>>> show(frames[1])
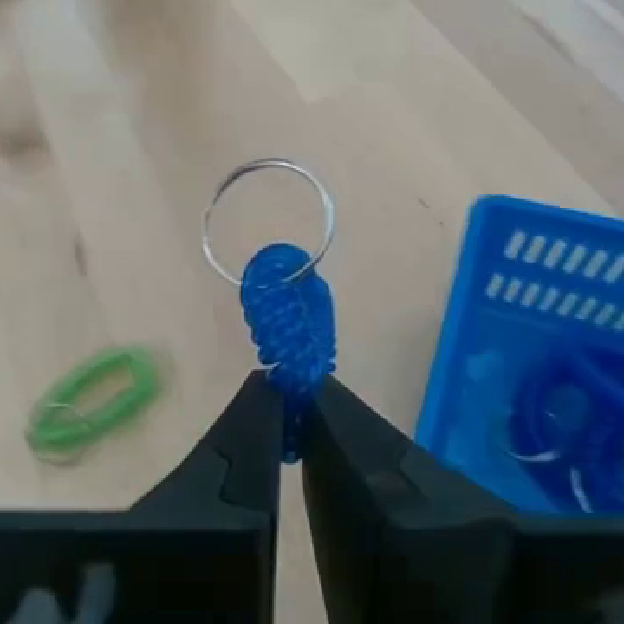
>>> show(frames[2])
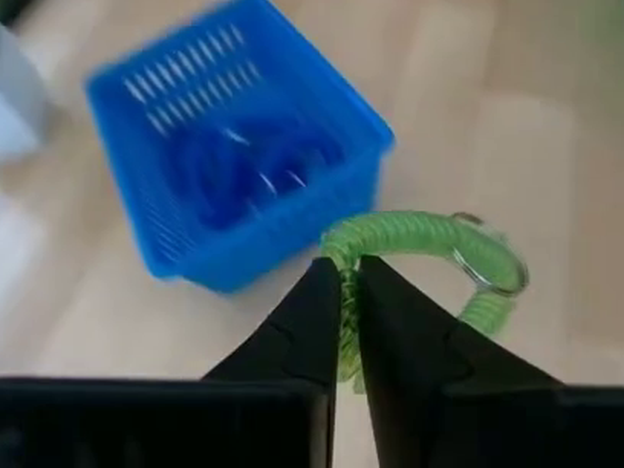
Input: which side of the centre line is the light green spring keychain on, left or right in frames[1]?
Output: left
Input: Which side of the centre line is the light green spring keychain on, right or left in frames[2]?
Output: right
